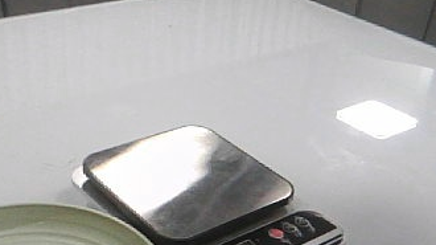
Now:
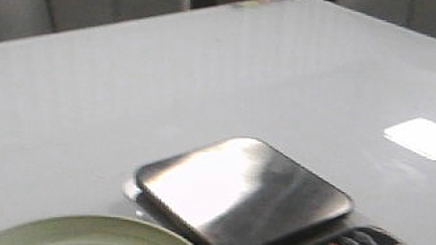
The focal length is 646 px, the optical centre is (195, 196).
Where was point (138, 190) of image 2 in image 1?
[85, 177]
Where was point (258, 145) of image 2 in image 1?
[206, 133]
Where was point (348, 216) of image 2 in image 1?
[289, 202]
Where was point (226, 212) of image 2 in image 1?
[172, 200]
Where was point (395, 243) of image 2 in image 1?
[333, 227]
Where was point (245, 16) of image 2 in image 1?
[198, 2]
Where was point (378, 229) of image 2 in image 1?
[317, 215]
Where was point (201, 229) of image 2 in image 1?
[147, 217]
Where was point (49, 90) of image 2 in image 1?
out of view
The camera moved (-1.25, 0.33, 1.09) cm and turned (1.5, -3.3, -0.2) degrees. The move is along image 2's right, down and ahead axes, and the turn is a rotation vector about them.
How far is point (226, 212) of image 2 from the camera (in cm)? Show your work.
Same point in image 1: (172, 200)
Lens distortion: small
Corrected for the turn = (172, 200) rotated by (-1.5, 3.3, 0.2) degrees = (209, 217)
Shift in x = 209 - 226 = -17 px
Pixels from centre = 209 - 195 = 14 px
Depth = (focal length * move right - pixels from centre * move ahead) / shift = (646 * (-1.25) - 14 * 1.09) / (-17) = (-807.5 - 15.26) / (-17) = -822.76 / (-17) = 48.4 cm
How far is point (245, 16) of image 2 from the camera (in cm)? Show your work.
Same point in image 1: (198, 2)
Lens distortion: small
Corrected for the turn = (198, 2) rotated by (-1.5, 3.3, 0.2) degrees = (236, 20)
Shift in x = 236 - 245 = -9 px, too small to triangulate
Depth by eye ~ 106.0 cm
